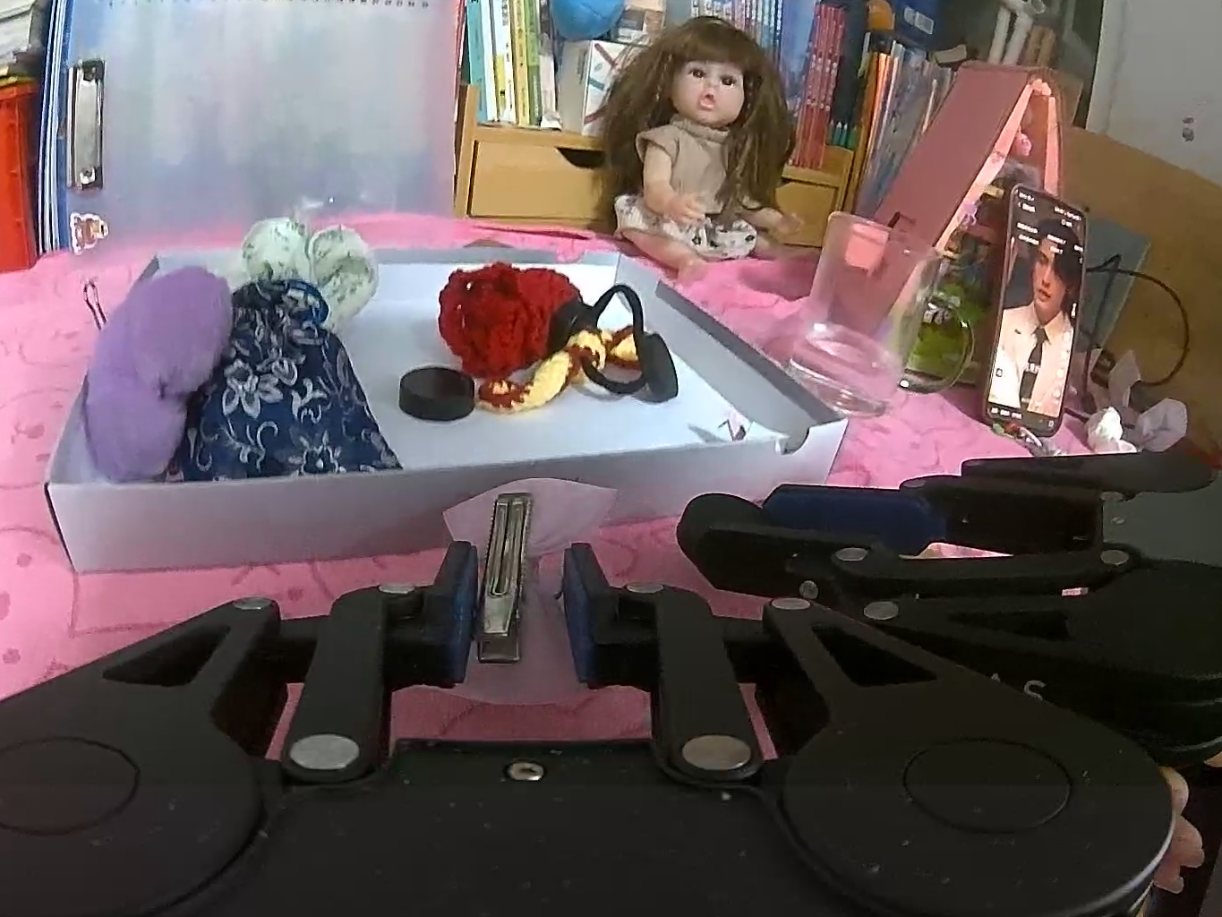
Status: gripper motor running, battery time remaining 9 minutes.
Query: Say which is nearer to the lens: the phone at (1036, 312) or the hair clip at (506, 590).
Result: The hair clip.
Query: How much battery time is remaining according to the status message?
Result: The battery has 9 minutes remaining.
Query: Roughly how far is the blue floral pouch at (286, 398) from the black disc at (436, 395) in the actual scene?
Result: 3 inches.
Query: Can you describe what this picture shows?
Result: A black gripper is in front of a shallow white box of soft and crocheted items on a pink cloth, with a doll, a glass mug, a phone and bookshelves behind it.
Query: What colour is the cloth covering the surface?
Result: Pink
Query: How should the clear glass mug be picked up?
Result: Gently, by its handle or sides, keeping it upright
